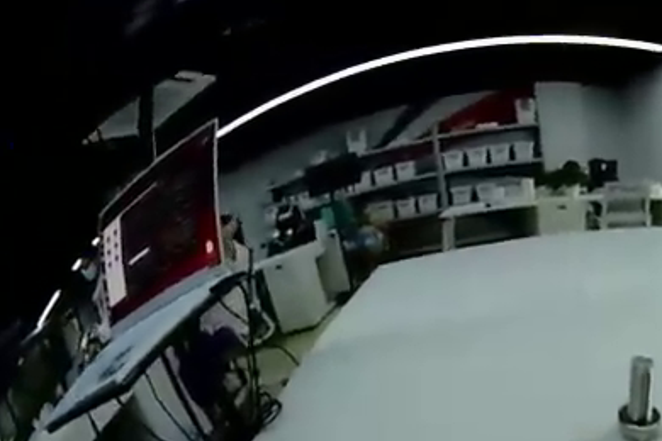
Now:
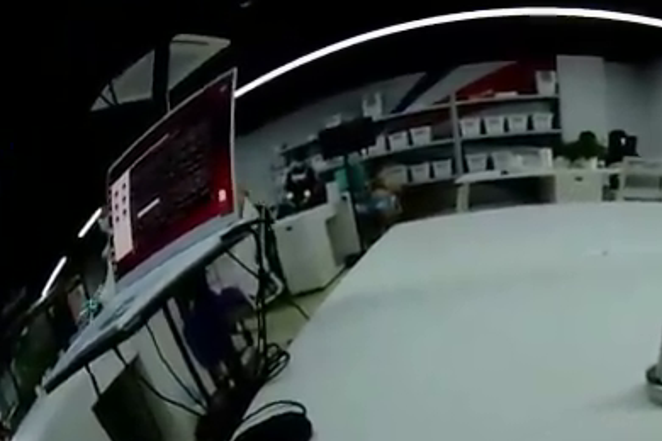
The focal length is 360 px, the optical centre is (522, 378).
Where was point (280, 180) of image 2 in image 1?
[269, 218]
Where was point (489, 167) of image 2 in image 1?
[474, 199]
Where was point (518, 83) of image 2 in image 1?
[498, 114]
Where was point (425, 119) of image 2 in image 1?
[408, 154]
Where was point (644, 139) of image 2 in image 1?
[624, 162]
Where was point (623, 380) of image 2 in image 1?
[598, 419]
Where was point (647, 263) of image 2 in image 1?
[625, 295]
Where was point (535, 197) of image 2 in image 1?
[519, 228]
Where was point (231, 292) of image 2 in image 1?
[224, 332]
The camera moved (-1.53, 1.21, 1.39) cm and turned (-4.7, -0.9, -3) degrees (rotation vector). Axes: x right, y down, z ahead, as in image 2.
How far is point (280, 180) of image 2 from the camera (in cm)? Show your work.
Match in image 1: (269, 218)
Lens distortion: too large to triangulate
Estimated depth ≈ 402.7 cm
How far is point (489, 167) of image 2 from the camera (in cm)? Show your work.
Match in image 1: (474, 199)
Lens distortion: too large to triangulate
Estimated depth ≈ 446.3 cm
